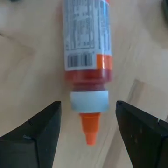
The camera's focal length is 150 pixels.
Operator: what depth is the orange bottle at <85, 38> at
A. 9.7 cm
B. 13.8 cm
C. 19.6 cm
D. 6.8 cm
Robot: A
Operator: How far must the arm move sideways so the gripper is aligned with the orange bottle at <85, 38>? Give it in cm.
Robot: Left 0.5 cm.
Operator: Which direction along the image's vertical axis must the gripper shift to point at the orange bottle at <85, 38>?
A. up
B. down
Robot: A
